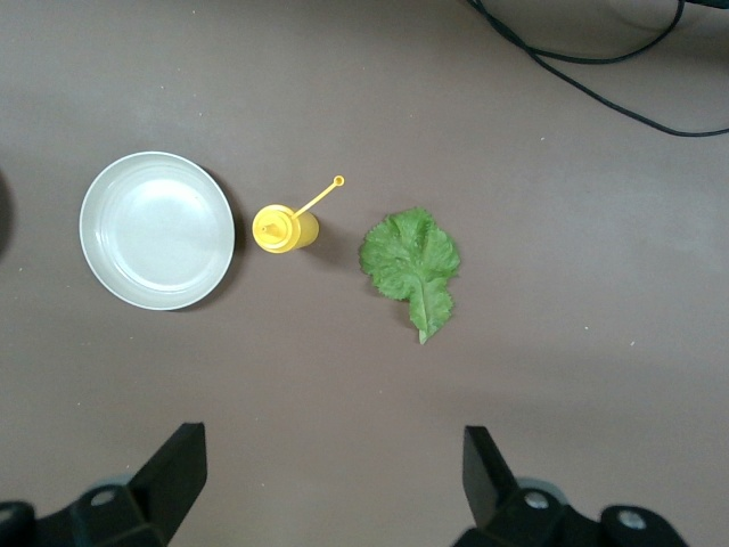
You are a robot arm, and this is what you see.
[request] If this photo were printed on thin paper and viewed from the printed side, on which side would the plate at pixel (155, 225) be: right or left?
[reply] Left
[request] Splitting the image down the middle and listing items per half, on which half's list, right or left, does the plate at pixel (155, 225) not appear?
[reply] Right
